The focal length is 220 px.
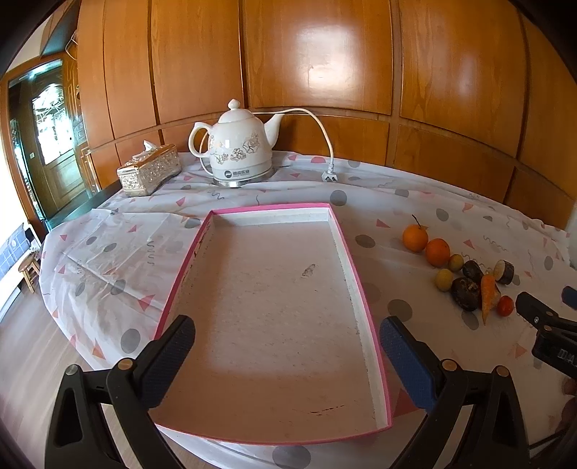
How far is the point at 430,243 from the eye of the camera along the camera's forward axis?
0.263 m

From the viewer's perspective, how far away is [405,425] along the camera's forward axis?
119 millimetres

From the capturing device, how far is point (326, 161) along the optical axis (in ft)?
1.664

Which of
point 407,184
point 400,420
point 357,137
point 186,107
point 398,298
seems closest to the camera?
point 400,420

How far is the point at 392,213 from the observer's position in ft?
1.209

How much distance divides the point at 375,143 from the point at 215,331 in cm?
51.9

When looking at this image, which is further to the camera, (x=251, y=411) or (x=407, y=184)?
(x=407, y=184)

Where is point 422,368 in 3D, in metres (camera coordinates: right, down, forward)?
(0.051, 0.044, 0.063)

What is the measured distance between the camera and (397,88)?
0.360 metres

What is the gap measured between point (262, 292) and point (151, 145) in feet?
1.881

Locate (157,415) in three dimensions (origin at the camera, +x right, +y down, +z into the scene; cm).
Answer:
(-11.2, 14.2, 12.8)

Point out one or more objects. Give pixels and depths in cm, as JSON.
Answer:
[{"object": "shallow pink-rimmed tray", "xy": [336, 231], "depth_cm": 28.7}, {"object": "white kettle", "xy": [240, 144], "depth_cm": 41.6}, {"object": "tissue box", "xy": [150, 175], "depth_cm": 48.8}]

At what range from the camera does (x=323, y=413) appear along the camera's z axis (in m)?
0.137

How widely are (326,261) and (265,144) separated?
318mm

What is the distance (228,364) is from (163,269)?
0.573 feet

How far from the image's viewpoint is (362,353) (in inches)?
6.89

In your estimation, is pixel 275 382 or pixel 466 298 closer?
pixel 275 382

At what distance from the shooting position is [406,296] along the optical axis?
0.741 feet
